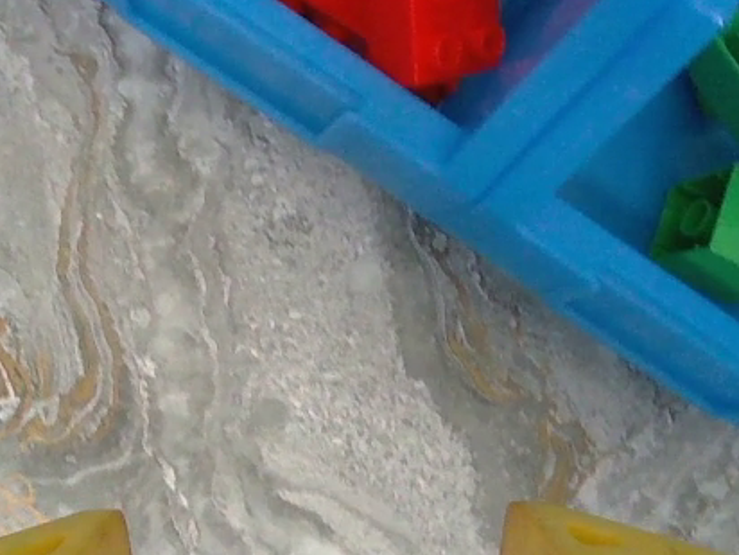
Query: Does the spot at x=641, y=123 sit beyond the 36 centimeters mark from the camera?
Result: No.
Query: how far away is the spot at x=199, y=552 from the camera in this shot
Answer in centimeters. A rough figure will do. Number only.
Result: 21
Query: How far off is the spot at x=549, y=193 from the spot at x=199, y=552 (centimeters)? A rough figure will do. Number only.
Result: 14
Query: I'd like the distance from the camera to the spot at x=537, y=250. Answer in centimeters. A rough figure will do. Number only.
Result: 19
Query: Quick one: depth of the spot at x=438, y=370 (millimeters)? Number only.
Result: 236
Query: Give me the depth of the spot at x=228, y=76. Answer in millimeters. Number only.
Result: 200
